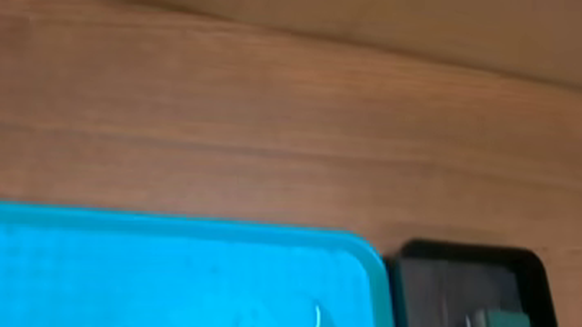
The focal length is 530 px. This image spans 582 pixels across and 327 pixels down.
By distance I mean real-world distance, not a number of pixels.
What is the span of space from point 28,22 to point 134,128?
0.486 ft

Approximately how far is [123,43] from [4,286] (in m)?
0.268

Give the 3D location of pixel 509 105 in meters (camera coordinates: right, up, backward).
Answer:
(0.300, 0.079, -0.732)

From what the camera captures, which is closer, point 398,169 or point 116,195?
point 116,195

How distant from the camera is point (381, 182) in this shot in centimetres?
59.5

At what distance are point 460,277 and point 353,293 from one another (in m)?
0.134

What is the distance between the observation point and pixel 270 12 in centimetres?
61.6

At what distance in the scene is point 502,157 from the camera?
2.239ft

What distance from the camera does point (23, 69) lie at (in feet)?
1.649

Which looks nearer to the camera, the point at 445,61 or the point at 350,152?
the point at 350,152

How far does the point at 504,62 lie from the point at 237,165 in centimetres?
42.5

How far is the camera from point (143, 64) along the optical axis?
1.813ft

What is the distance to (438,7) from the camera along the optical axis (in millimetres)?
628

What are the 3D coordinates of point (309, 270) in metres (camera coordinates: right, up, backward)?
(0.019, -0.104, -0.511)

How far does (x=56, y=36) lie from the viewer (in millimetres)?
531

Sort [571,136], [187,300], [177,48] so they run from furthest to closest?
[571,136]
[177,48]
[187,300]

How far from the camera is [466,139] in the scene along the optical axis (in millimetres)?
674

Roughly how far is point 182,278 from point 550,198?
0.487m

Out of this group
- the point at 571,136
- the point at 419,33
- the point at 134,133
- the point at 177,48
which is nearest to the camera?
the point at 134,133

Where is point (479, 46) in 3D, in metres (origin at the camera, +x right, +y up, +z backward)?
(0.247, 0.152, -0.704)

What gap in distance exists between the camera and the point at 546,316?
0.553m

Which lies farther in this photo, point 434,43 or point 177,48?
point 434,43

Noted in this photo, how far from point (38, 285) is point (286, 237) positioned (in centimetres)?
22.0
